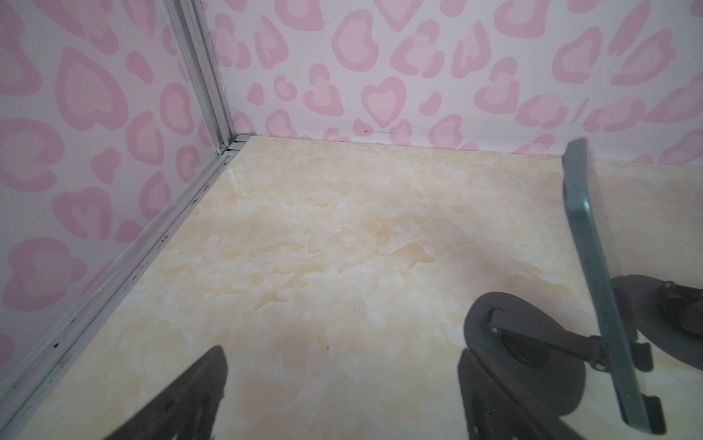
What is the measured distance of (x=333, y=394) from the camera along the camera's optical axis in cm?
17.1

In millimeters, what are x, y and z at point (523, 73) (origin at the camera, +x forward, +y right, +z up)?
(362, 269, 202)

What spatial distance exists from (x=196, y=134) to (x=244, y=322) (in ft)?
1.148

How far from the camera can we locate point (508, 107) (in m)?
0.393

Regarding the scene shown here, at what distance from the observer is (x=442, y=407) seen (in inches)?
6.58

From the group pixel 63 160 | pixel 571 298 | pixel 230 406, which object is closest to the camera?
pixel 230 406

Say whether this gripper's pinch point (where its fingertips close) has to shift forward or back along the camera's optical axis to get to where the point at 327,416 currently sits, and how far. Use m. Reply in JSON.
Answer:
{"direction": "forward", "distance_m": 0.069}

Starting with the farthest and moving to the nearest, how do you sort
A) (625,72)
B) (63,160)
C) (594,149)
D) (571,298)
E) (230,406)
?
(594,149) > (625,72) > (63,160) > (571,298) > (230,406)

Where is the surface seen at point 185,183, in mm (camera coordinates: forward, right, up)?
(406, -259, 56)

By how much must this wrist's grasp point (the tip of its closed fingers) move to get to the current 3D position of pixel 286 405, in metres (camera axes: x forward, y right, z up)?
(0.073, -0.037, -0.067)

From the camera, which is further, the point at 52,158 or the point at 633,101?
the point at 633,101

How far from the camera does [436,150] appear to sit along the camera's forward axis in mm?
408

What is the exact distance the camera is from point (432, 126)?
0.427 metres

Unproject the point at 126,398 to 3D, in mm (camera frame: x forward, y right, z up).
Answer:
(169, -149, -115)

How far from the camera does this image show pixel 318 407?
0.546ft

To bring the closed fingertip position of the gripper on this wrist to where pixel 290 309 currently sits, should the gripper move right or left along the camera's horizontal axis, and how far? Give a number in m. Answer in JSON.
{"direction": "left", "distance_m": 0.044}

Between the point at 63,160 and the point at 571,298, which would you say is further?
the point at 63,160

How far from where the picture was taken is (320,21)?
1.163ft

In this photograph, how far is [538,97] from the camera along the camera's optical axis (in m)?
0.380

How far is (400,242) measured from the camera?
27.0cm

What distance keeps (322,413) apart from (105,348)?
17.6cm

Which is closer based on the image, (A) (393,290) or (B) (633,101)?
(A) (393,290)

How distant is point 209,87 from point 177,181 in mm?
156

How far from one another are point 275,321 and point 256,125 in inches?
14.86

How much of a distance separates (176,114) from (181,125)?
1.7 centimetres

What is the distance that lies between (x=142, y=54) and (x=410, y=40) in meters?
0.361

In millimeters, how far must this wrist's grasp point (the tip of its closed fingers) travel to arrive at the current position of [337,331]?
114
